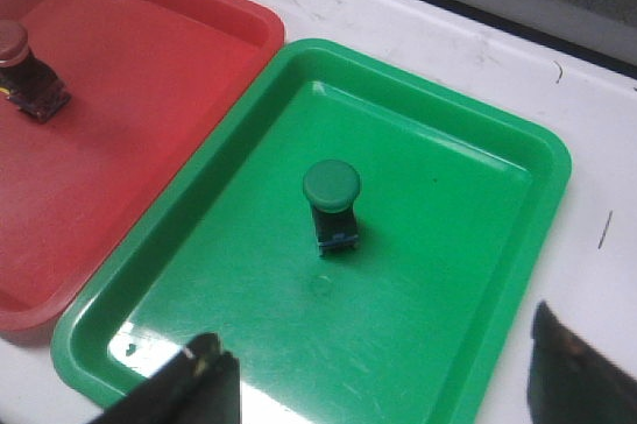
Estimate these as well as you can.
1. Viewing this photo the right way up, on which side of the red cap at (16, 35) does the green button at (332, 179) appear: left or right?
right
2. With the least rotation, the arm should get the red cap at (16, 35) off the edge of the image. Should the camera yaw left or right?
right
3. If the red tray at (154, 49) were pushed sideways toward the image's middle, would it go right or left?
right
